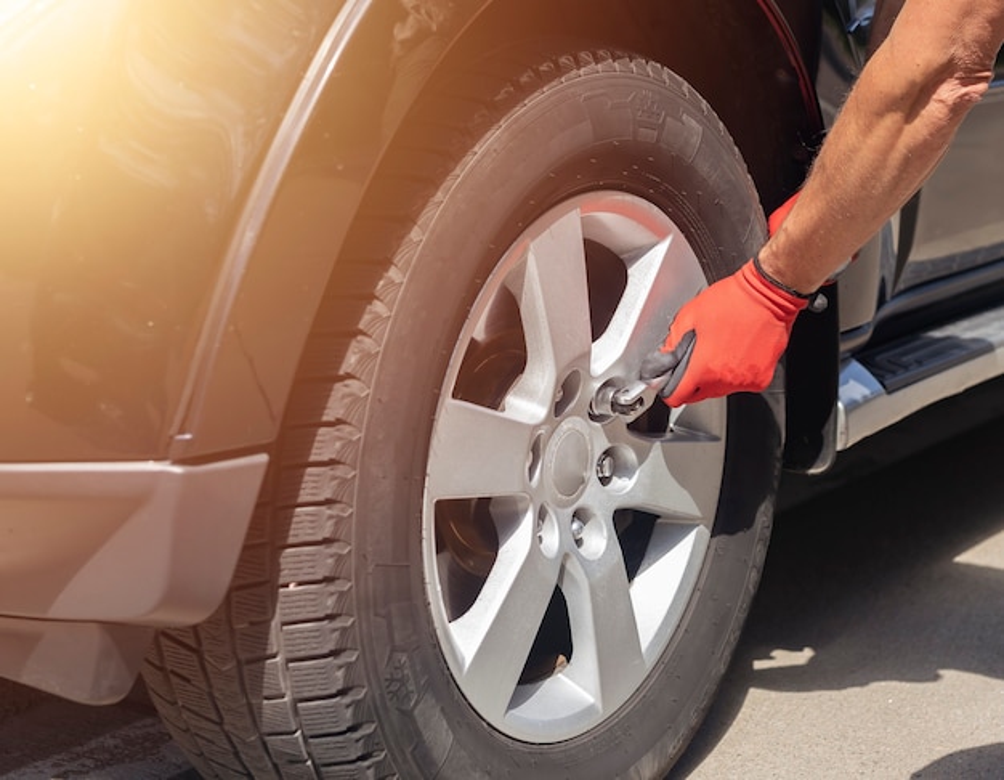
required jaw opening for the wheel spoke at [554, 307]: 0.06 m
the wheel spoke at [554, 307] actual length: 0.16 m
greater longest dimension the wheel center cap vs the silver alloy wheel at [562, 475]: The silver alloy wheel
